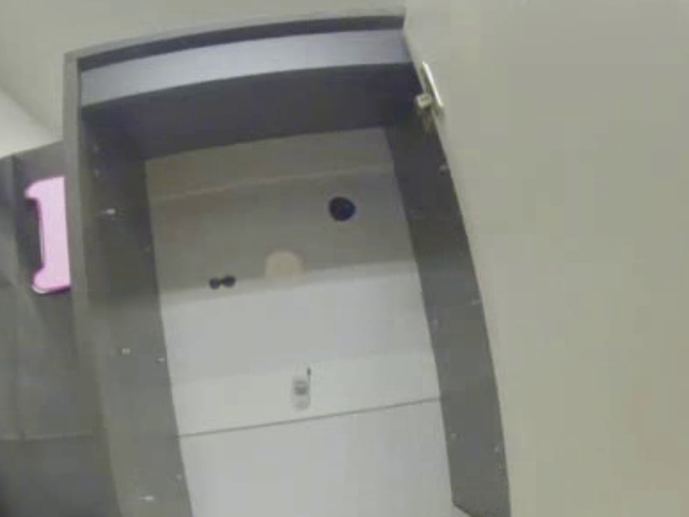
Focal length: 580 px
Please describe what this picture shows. The picture shows a tilted view into an open dark grey cabinet with a light-coloured back, a few dark marks or holes inside it, a pale door to the right, and a pink object to the left.
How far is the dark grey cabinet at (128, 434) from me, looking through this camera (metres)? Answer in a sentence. In this image, the depth of the dark grey cabinet at (128, 434) is roughly 0.531 m.
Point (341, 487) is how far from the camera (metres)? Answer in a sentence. As far as I can tell, point (341, 487) is 0.743 m from the camera.
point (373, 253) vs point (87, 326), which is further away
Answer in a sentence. Of the pair point (373, 253) and point (87, 326), the one farther out is point (373, 253).
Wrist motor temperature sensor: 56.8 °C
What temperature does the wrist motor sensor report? 56.8 °C
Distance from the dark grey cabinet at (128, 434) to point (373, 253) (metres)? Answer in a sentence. Going straight from point (373, 253) to the dark grey cabinet at (128, 434) covers 0.465 m.
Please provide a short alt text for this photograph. A tall grey cabinet stands open with a pale interior.
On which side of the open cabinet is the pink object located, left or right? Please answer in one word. Left
